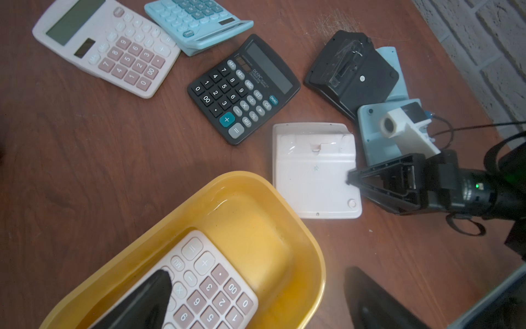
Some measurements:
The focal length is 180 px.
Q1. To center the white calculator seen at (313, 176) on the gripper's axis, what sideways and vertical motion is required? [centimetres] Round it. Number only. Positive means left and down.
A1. (-8, 4)

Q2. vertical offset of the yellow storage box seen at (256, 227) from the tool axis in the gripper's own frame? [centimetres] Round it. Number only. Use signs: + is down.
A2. 9

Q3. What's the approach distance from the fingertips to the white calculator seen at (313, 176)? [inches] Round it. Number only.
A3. 7

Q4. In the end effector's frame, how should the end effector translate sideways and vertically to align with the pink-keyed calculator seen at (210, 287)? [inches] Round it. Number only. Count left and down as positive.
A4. (2, 5)

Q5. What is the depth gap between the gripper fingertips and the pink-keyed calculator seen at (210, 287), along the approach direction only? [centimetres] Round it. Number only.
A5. 7

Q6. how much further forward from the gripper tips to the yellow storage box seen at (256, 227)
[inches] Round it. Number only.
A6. 5

